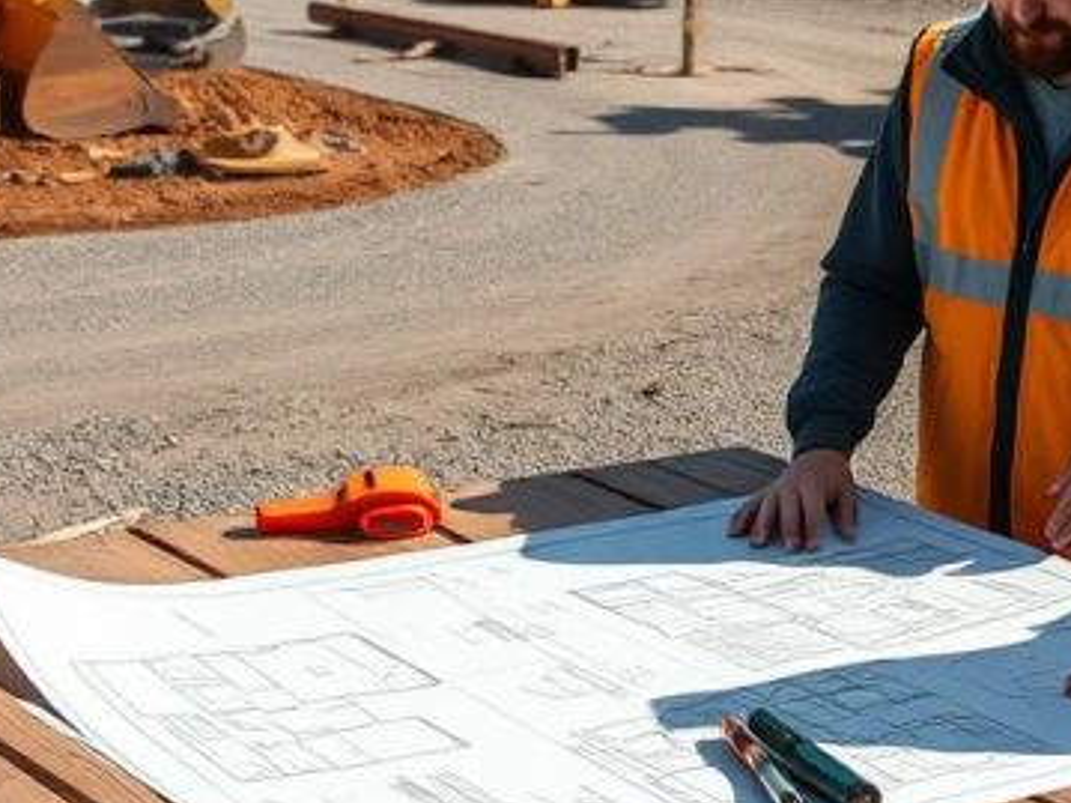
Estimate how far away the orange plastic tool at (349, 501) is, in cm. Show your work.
Opposite edges: (254, 506), (446, 505)
Physical size parallel to the image plane: about 25.5 cm
Size in pixels = sqrt((446 - 254)^2 + (506 - 505)^2) = 192 px
Focal length: about 2820 px
Distance from the camera = focal length * physical size / size in pixels = 2820 * 25.5 / 192 = 374.5 cm
